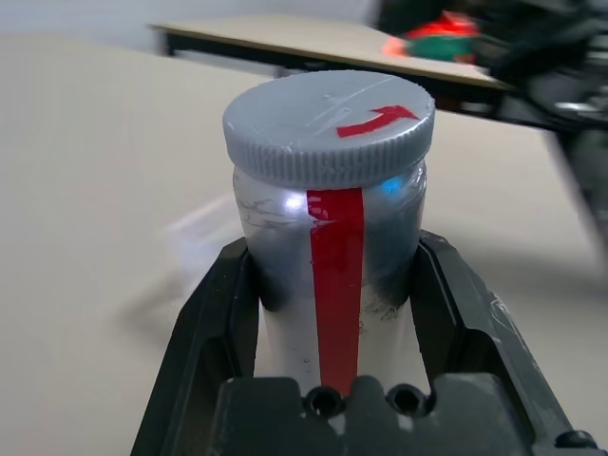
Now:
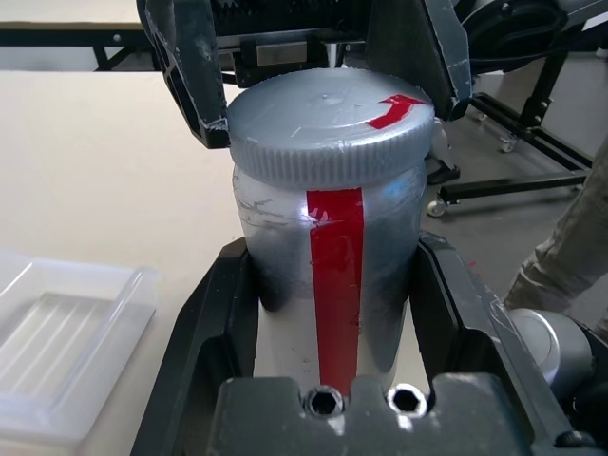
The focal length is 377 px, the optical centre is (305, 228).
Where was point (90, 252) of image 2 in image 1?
hidden
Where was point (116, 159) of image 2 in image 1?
hidden
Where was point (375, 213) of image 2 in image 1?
moved
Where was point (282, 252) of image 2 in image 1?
on the gripper
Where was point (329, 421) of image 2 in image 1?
on the gripper
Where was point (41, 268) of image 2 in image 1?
hidden
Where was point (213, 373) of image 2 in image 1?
on the gripper
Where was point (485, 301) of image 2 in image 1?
on the gripper
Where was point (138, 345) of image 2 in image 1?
hidden
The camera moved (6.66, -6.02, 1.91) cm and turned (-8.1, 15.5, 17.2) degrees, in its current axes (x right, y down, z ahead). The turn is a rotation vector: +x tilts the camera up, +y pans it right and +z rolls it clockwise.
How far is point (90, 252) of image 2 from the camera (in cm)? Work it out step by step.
In image 1: hidden, so can't triangulate
Depth ≈ 30.1 cm
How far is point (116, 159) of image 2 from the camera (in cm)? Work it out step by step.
In image 1: hidden, so can't triangulate
Depth ≈ 42.0 cm
